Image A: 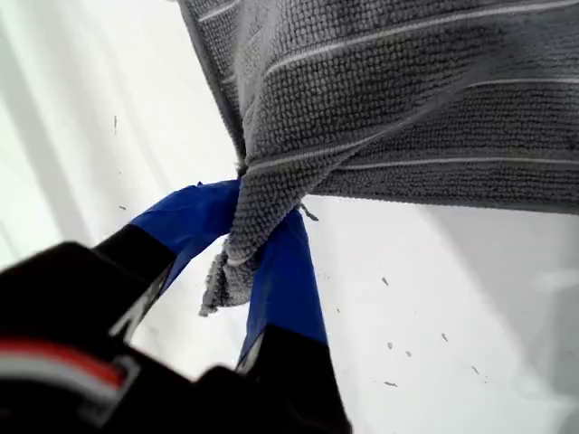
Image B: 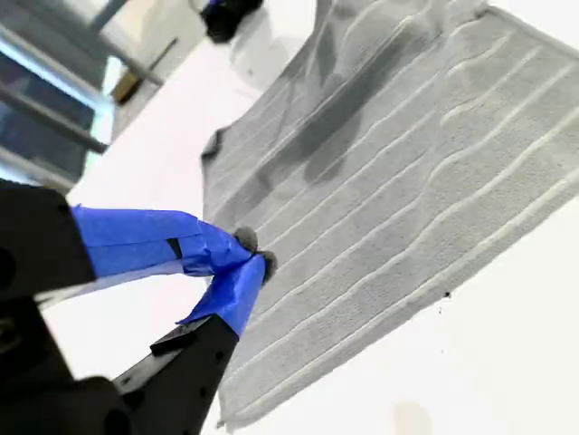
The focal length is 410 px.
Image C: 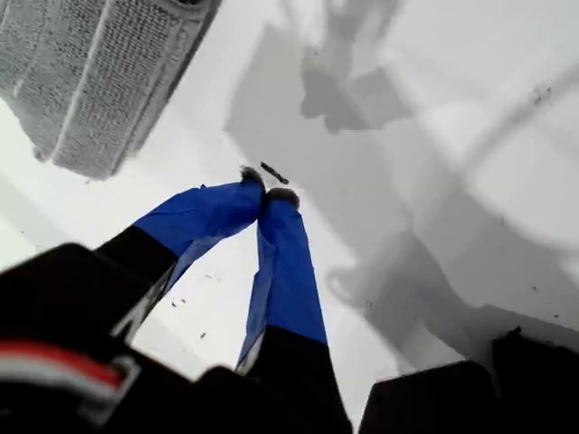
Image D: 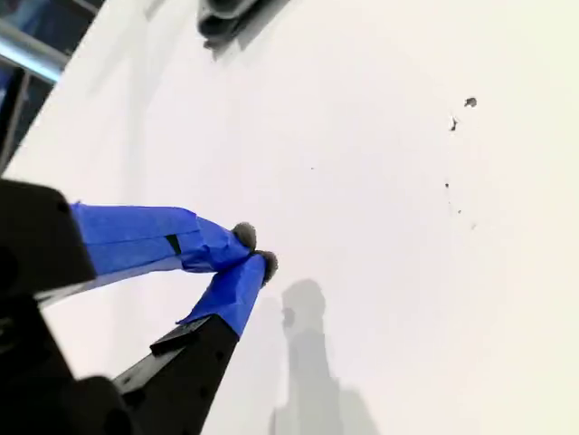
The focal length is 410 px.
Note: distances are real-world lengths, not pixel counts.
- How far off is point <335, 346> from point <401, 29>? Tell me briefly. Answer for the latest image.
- Around 0.106 m.
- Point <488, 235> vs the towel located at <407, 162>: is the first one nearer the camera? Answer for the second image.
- Yes
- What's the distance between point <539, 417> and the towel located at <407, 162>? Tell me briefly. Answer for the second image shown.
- Best guess: 0.135 m.
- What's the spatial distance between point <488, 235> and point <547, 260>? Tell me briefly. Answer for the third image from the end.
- Roughly 0.025 m in a straight line.
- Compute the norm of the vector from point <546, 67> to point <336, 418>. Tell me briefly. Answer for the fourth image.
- Roughly 0.105 m in a straight line.
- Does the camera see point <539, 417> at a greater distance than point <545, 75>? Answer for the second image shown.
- No
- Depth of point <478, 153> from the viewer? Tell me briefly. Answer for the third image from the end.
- Close to 0.207 m.
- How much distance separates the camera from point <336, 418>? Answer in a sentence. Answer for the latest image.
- It's roughly 0.111 m from the lens.
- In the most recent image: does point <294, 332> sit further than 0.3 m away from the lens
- No
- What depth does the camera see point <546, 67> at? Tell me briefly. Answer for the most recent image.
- Roughly 0.101 m from the viewpoint.
